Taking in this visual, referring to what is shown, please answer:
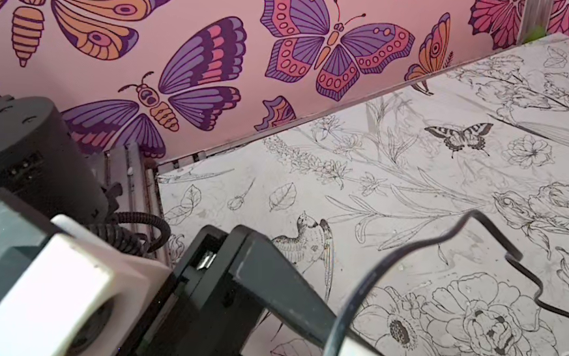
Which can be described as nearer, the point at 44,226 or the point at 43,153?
the point at 44,226

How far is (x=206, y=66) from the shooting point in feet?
2.072

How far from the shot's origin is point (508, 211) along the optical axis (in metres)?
0.480

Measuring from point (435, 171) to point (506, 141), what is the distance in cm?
11.0

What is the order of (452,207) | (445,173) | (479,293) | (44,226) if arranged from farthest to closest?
1. (445,173)
2. (452,207)
3. (479,293)
4. (44,226)

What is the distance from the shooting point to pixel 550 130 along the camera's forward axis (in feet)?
1.825

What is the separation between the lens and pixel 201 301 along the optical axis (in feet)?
0.603

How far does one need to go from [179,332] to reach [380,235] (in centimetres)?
34.0

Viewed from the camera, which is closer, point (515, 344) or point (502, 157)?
point (515, 344)

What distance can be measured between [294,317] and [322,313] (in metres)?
0.011

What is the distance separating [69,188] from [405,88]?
0.556 metres

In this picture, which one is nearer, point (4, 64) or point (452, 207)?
point (452, 207)

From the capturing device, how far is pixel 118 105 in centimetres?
62.6

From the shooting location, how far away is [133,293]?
0.134 m

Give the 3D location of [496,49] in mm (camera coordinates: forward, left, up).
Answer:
(797, -405, 231)

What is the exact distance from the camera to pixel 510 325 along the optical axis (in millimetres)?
395

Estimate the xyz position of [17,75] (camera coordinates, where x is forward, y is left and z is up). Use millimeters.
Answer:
(563, 330, 122)

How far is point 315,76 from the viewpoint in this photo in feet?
2.295

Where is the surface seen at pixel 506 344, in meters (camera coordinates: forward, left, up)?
(0.385, -0.195, -0.134)

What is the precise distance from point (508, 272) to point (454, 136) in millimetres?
202

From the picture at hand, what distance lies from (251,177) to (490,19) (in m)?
0.517

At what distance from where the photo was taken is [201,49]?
2.017 ft

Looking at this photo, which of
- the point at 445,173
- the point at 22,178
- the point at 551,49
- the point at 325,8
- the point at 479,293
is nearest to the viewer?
the point at 22,178
